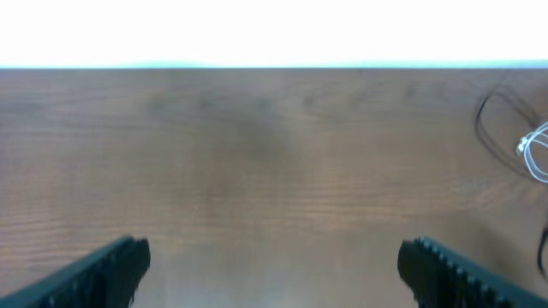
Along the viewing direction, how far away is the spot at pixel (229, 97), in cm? I'd say 54.2 cm.
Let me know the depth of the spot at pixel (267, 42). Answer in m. Depth: 0.534 m.
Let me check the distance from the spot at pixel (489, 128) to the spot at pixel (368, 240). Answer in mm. I'd say 419 mm.
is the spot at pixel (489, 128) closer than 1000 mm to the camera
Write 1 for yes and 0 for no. 1
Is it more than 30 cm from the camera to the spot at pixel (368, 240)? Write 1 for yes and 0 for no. 1
